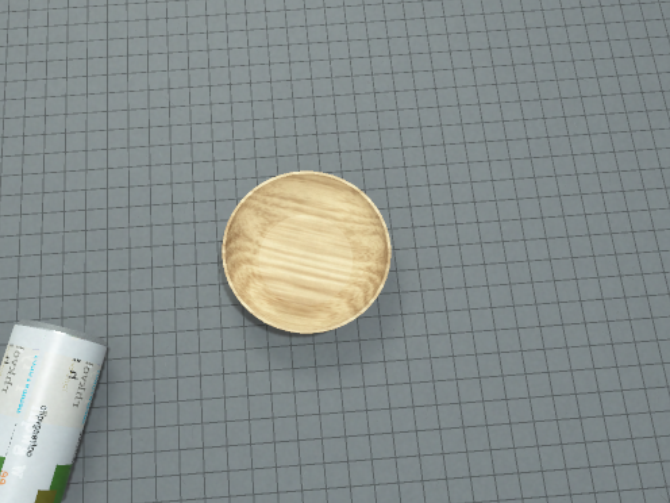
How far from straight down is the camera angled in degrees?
17°
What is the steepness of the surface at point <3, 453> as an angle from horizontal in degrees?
0°
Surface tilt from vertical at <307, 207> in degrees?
59°
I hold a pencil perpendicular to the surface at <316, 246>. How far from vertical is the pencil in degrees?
0°
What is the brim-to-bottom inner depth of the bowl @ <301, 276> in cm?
2.8 centimetres
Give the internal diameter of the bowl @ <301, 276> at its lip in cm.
12.4 centimetres
